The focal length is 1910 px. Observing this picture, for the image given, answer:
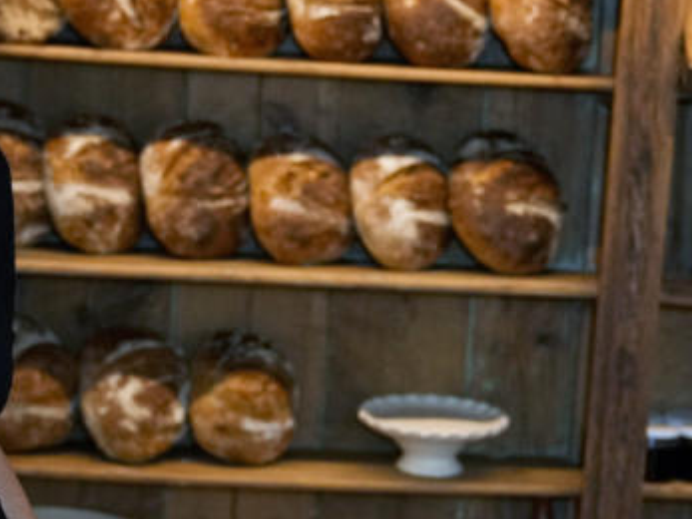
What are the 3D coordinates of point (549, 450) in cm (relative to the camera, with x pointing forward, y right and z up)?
(380, 40, -38)

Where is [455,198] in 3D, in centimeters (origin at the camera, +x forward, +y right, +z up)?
(344, 20, 11)

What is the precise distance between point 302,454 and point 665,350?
754mm

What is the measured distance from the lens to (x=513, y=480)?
11.5 ft

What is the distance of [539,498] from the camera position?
3.56 m

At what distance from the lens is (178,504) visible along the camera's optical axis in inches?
147

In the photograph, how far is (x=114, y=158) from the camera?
11.0 feet

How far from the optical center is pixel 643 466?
134 inches

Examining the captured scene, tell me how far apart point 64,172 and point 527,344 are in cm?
101

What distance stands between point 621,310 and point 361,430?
640 mm

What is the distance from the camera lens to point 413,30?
11.1ft

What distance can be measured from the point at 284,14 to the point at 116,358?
2.25ft

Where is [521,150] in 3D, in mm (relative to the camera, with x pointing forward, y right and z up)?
(3506, 318, 197)

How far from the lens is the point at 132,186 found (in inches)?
133

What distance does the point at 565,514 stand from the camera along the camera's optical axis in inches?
151

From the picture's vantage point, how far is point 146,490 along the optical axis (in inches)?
147

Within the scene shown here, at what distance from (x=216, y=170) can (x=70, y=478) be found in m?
0.62

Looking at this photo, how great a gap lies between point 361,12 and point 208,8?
0.27 metres
